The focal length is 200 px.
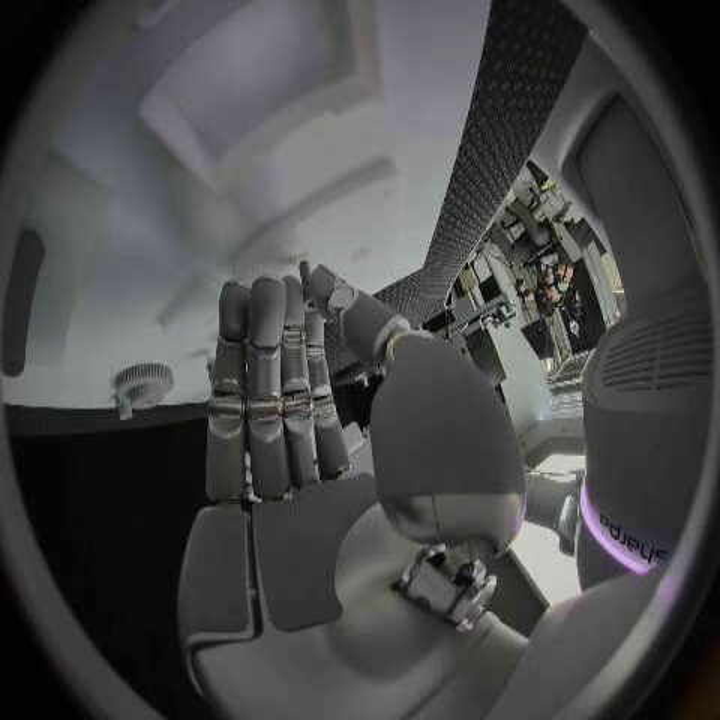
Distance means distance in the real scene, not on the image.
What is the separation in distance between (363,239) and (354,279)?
0.053m

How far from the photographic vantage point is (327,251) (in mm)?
136

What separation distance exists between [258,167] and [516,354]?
3377mm

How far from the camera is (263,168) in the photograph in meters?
0.068

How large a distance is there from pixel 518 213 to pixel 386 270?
7.678ft

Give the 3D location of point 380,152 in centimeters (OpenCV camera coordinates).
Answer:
(1.4, -8.8, 8.5)

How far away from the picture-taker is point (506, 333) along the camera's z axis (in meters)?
2.434

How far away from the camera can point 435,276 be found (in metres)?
0.312

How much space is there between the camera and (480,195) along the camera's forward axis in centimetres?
15.4

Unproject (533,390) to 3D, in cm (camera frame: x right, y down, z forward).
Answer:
(272.4, 40.0, 232.4)

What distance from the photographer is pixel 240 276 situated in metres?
0.117

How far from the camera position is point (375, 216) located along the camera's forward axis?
0.417 ft

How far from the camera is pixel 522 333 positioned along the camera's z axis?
233.1cm

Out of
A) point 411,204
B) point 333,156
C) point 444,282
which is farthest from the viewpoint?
point 444,282

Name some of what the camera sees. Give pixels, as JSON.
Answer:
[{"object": "gear", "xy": [143, 384]}]

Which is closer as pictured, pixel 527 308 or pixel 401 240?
pixel 401 240

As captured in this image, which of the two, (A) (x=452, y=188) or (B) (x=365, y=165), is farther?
(A) (x=452, y=188)

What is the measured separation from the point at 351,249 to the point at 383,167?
61 mm
